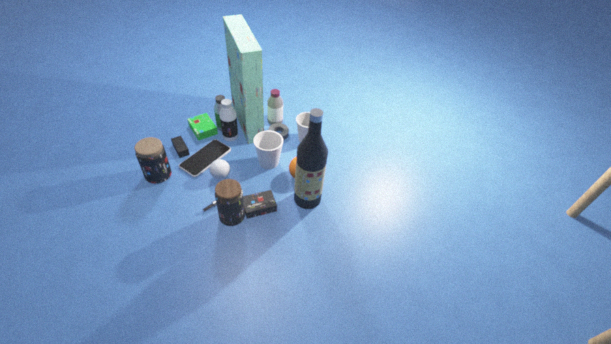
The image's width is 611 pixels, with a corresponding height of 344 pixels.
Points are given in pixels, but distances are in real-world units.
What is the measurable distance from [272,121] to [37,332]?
802 millimetres

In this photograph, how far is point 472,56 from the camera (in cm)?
161.2

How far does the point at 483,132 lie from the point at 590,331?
0.670 m

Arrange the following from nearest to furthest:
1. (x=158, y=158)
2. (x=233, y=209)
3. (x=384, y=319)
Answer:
(x=384, y=319) → (x=233, y=209) → (x=158, y=158)

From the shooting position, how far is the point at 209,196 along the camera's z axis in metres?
0.983

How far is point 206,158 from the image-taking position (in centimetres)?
106.9

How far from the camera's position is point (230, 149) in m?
1.103

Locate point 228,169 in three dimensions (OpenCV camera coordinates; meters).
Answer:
(-0.217, -0.007, 1.002)

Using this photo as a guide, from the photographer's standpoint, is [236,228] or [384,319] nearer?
[384,319]

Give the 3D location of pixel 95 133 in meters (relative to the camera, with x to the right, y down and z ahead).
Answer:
(-0.657, -0.121, 1.121)

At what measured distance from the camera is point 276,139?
3.458 feet

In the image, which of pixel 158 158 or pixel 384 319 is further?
pixel 158 158

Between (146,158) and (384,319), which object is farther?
(146,158)

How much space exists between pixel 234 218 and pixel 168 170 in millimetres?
259

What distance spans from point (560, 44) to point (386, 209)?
146.7 cm

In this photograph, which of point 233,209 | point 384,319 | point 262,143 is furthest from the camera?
point 262,143

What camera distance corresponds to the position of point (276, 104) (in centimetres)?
113.9

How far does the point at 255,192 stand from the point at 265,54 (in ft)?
2.444

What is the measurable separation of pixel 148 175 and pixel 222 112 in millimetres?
273

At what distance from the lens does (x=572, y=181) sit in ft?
3.643

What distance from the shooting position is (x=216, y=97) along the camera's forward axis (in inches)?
43.11

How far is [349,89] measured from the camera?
4.511 feet

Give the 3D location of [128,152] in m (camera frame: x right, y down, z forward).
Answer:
(-0.532, -0.058, 1.075)
